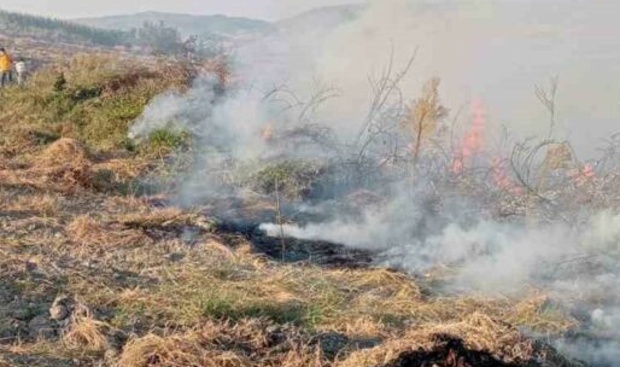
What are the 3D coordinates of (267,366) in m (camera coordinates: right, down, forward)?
(-0.24, 1.11, 4.71)

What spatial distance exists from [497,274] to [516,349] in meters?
3.25

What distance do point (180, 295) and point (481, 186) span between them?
5177mm

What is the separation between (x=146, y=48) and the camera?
161 ft

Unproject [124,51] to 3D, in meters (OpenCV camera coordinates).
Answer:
(-10.63, -7.79, 46.49)

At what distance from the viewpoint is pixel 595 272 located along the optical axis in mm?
7280

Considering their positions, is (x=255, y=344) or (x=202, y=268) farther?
(x=202, y=268)

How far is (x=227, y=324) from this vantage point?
5318 mm

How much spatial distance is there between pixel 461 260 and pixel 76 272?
374 centimetres

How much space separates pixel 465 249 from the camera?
818 cm

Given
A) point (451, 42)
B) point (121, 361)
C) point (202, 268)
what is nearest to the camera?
point (121, 361)

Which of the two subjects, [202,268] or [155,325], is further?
[202,268]

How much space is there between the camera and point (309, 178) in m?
10.9

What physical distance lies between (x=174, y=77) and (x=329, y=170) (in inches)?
225

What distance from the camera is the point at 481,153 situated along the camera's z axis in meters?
11.1

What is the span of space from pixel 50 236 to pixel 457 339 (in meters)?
4.90

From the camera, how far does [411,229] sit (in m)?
9.16

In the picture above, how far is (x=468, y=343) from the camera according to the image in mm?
4259

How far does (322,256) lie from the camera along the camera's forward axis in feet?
26.8

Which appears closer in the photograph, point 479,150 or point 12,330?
point 12,330

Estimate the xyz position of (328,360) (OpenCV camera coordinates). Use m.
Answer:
(0.13, 1.11, 4.81)

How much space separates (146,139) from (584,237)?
25.7 feet

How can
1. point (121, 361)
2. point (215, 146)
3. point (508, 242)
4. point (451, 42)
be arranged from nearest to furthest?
1. point (121, 361)
2. point (508, 242)
3. point (215, 146)
4. point (451, 42)
